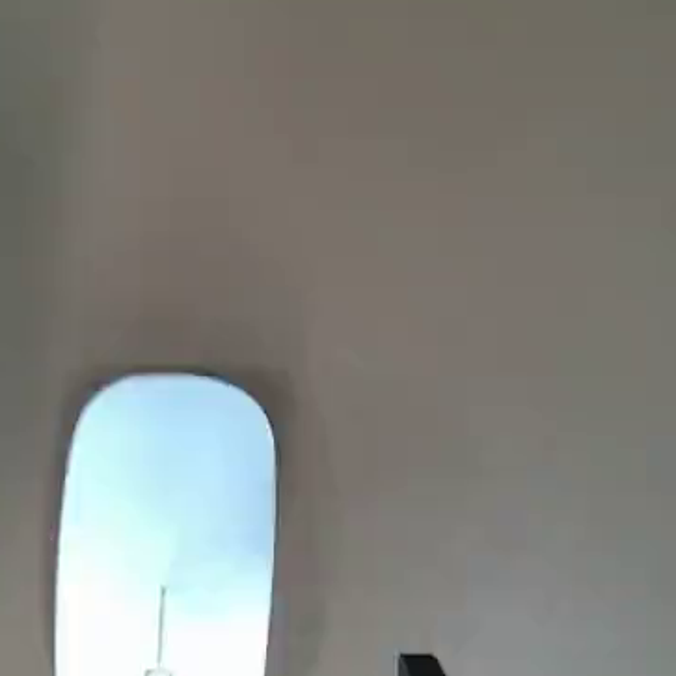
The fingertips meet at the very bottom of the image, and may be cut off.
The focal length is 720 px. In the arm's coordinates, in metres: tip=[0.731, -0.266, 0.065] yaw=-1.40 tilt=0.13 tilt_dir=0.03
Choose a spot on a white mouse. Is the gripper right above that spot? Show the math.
White mouse: at (168, 567)
Spot straight below the gripper: (198, 608)
Gap right in the image ≈ -0.008 m
Gap up in the image ≈ 0.012 m
Image right, in the arm's axes = (cos(yaw), sin(yaw)) = (cos(-1.40), sin(-1.40)) = (0.170, -0.985)
Image up, in the arm's axes = (-sin(yaw), cos(yaw)) = (0.985, 0.170)
Move = gap right · image right + gap up · image up = -0.008 · (0.170, -0.985) + 0.012 · (0.985, 0.170) = (0.010, 0.010) m
Goal = tip + move = (0.731, -0.266) + (0.010, 0.010) = (0.741, -0.256) m
Distance to move = √(0.010² + 0.010²) = 0.014 m
Lined up (within 0.02 m)? 0.014 < 0.02, so yes
